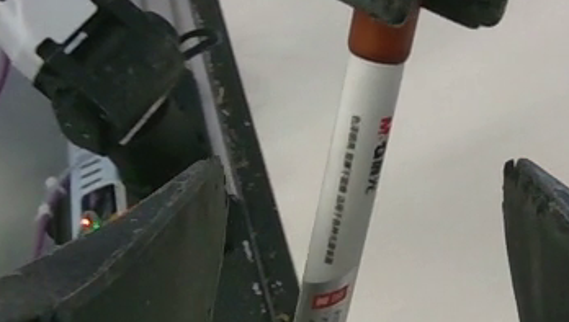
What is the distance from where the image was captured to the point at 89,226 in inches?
22.04

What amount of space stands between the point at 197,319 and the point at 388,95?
5.1cm

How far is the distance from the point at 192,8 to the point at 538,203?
623 mm

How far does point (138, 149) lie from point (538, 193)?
1.363 feet

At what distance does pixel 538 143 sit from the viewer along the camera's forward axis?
1.527 feet

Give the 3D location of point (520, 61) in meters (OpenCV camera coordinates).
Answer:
(0.179, -0.075, 0.515)

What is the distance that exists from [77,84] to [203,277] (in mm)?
335

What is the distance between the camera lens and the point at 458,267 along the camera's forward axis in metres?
0.433

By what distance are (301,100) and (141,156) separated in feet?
0.440

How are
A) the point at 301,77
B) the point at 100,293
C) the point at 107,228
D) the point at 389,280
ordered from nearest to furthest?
the point at 100,293
the point at 107,228
the point at 389,280
the point at 301,77

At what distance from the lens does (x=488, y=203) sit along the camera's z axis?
0.452 m

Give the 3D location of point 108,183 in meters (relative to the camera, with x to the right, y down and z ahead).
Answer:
(-0.137, 0.016, 0.583)

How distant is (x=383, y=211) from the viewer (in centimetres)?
47.8

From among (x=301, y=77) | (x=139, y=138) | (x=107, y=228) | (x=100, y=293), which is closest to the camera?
(x=100, y=293)

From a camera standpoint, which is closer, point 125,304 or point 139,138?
point 125,304

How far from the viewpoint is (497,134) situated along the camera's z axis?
0.483 meters

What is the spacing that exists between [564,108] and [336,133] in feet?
1.319

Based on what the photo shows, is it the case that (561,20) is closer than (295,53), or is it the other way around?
(561,20)

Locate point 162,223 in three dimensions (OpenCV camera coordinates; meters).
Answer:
(-0.018, 0.009, 0.109)

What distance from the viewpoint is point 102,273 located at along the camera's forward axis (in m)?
0.091

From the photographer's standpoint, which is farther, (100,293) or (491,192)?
(491,192)

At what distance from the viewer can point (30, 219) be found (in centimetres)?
58.7

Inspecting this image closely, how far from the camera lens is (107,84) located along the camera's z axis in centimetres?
44.9
